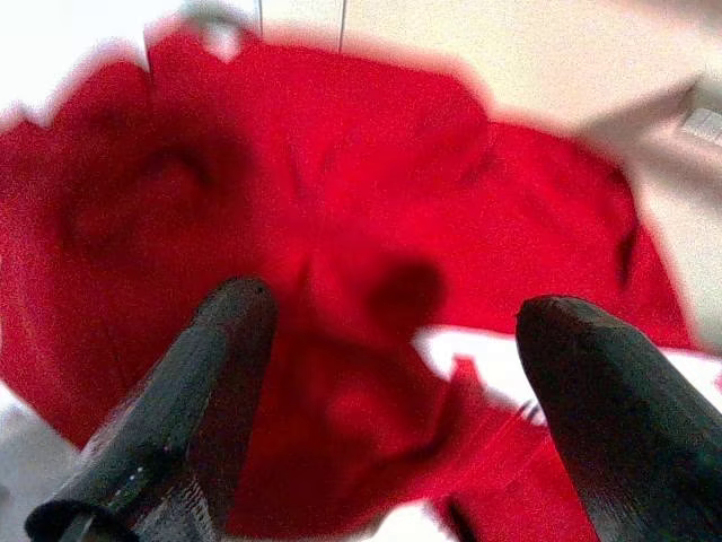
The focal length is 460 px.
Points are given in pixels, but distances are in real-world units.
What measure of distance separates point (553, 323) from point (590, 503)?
0.03m

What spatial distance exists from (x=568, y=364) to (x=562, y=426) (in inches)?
0.51

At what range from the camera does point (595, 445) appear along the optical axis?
0.241ft

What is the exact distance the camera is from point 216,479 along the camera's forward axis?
0.219 feet

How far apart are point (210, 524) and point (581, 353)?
6.4 centimetres

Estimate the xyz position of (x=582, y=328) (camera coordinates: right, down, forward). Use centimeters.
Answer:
(3.8, 1.1, 7.9)

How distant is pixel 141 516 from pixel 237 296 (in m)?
0.04

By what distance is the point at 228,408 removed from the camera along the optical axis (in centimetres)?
7.1

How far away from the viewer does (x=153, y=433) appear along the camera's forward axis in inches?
2.24

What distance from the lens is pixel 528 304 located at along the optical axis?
0.10 m

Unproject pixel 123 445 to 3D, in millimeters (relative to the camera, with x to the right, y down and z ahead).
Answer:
(-29, 22, 56)

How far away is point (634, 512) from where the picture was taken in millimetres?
64

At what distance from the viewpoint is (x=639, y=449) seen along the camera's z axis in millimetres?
63

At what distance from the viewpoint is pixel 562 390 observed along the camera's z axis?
0.08 m

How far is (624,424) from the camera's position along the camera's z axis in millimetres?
66

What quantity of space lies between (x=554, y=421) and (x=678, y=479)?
3.2 centimetres

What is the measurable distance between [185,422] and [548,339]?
0.220ft

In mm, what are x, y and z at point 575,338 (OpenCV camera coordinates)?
(37, 13, 79)
